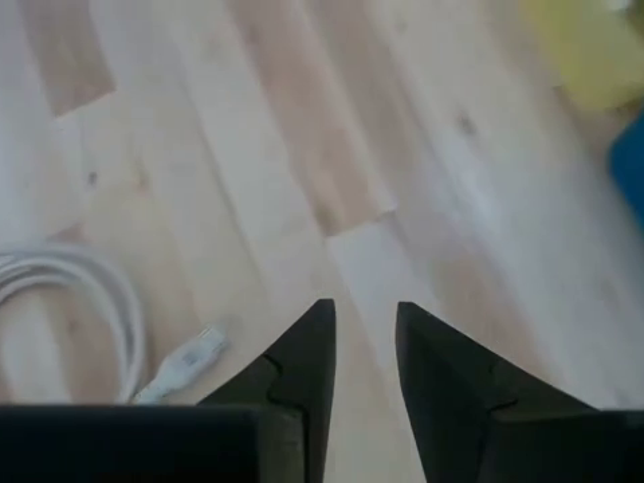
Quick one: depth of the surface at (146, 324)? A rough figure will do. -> 26 cm
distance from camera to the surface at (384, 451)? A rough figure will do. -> 24 cm
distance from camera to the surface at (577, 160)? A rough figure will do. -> 24 cm
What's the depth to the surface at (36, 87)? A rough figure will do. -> 29 cm
